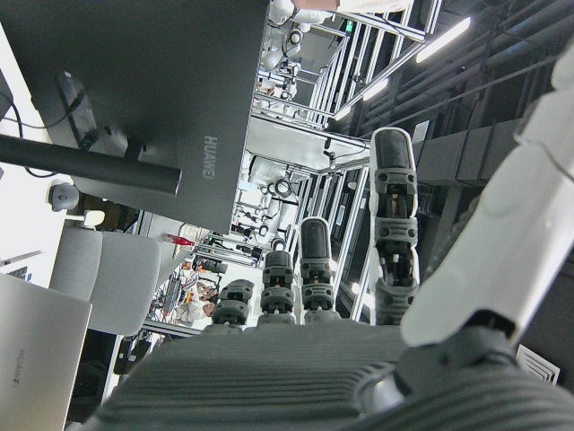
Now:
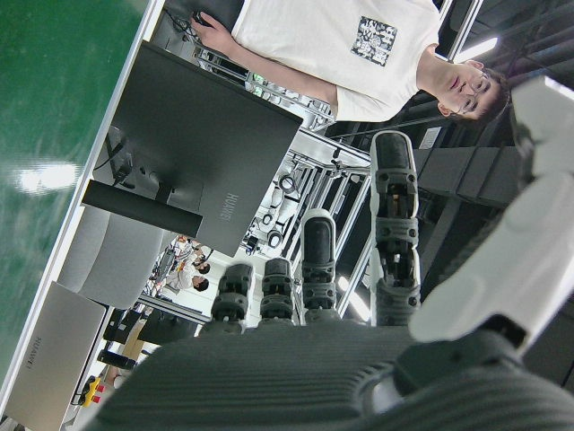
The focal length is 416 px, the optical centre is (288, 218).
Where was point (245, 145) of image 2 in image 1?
[212, 60]
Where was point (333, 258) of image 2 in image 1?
moved
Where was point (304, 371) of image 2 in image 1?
on the gripper
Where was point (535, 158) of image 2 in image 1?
moved
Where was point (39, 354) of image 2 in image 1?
[24, 368]
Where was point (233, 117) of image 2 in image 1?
[191, 20]
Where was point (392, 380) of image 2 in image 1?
on the gripper
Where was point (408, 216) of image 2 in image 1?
moved
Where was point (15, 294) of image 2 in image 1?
out of view
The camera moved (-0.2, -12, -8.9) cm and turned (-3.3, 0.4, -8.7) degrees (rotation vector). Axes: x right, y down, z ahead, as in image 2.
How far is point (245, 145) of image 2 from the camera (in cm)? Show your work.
Same point in image 1: (212, 60)
Lens distortion: small
Corrected for the turn = (212, 60) rotated by (3.3, -0.4, 8.7) degrees = (234, 22)
Disparity in y = 22 - 145 = -123 px
Pixels from centre = 22 - 218 = -196 px
Depth = (focal length · move down - pixels from centre · move ahead) / disparity = (416 · (-12) - (-196) · (-8.9)) / (-123) = (-4992 - 1744.4) / (-123) = -6736.4 / (-123) = 54.8 cm
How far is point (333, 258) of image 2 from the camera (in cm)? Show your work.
Same point in image 1: it moved, so can't triangulate
Depth ≈ 21.9 cm
